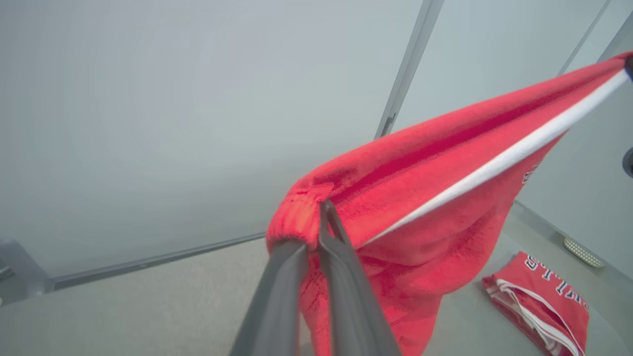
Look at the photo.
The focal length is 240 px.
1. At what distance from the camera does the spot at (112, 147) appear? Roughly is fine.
14 inches
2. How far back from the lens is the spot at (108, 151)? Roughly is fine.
14 inches
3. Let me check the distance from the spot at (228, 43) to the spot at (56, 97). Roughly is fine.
9 inches
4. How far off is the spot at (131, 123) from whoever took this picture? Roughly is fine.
14 inches
